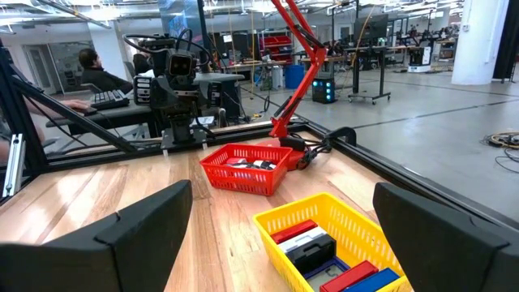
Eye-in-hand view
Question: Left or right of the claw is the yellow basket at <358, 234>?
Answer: right

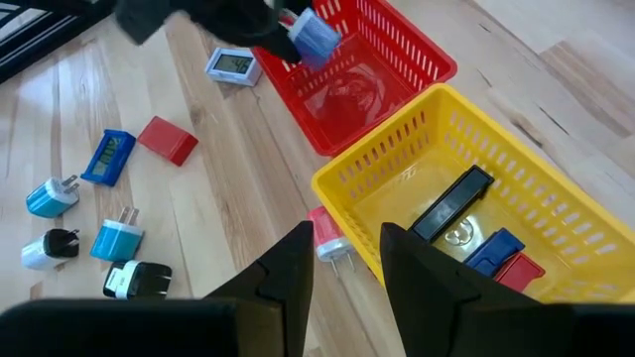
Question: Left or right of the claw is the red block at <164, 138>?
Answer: left

